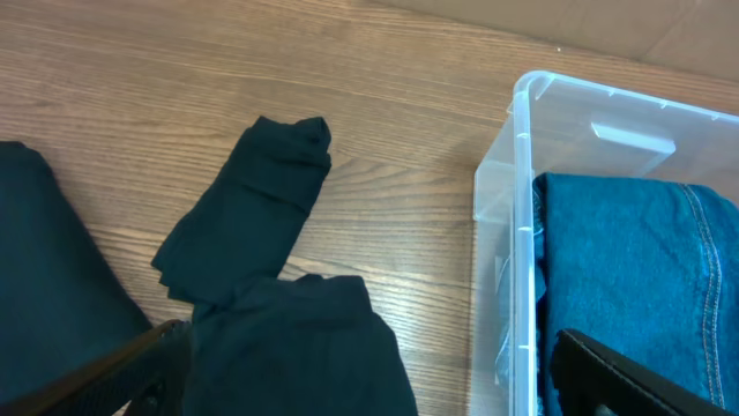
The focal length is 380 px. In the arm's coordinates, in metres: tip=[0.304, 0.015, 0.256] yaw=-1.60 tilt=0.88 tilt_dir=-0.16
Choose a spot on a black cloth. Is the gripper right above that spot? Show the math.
Black cloth: pixel (73, 318)
Where the gripper would land: (326, 362)
Offset right in the picture ≈ -0.190 m
Offset up in the picture ≈ 0.027 m
Picture right, in the arm's axes = (cos(yaw), sin(yaw)) = (cos(-1.60), sin(-1.60)) = (-0.029, -1.000)
Picture up, in the arm's axes = (-sin(yaw), cos(yaw)) = (1.000, -0.029)
Move = offset right × picture right + offset up × picture up = -0.190 × (-0.029, -1.000) + 0.027 × (1.000, -0.029) = (0.033, 0.189) m
Goal = tip + move = (0.304, 0.015) + (0.033, 0.189) = (0.337, 0.204) m
Length of the move = √(0.033² + 0.189²) = 0.192 m
Lined up (within 0.02 m)? 0.192 ≥ 0.02, so no
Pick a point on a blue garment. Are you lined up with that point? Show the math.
Blue garment: pixel (637, 259)
Where the gripper would land: (326, 362)
Offset right in the picture ≈ 0.277 m
Offset up in the picture ≈ 0.088 m
Picture right, in the arm's axes = (cos(yaw), sin(yaw)) = (cos(-1.60), sin(-1.60)) = (-0.029, -1.000)
Picture up, in the arm's axes = (-sin(yaw), cos(yaw)) = (1.000, -0.029)
Move = offset right × picture right + offset up × picture up = 0.277 × (-0.029, -1.000) + 0.088 × (1.000, -0.029) = (0.080, -0.280) m
Goal = tip + move = (0.304, 0.015) + (0.080, -0.280) = (0.384, -0.265) m
Length of the move = √(0.080² + (-0.280)²) = 0.291 m
Lined up (within 0.02 m)? 0.291 ≥ 0.02, so no
